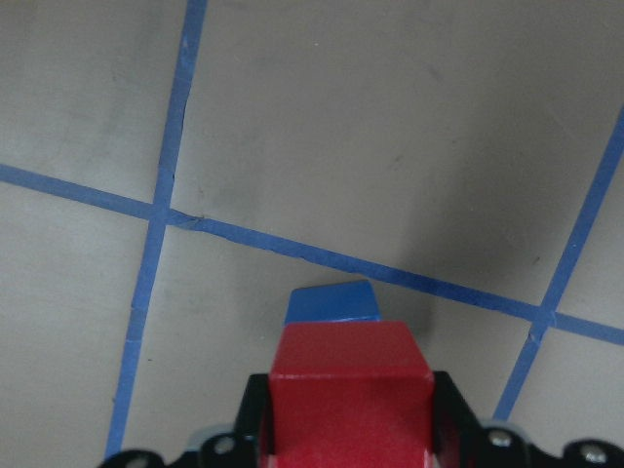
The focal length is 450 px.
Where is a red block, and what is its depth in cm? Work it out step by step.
Position in the image: (352, 382)
Edge pixels: (271, 394), (432, 394)
Size in the image = 432 - 271 = 161 px
True size ≈ 4.8 cm
Depth = focal length · true size / size in the image = 450 · 4.8 / 161 = 13.4 cm
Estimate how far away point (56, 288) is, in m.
0.276
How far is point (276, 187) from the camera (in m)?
0.258
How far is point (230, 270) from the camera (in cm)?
27.1
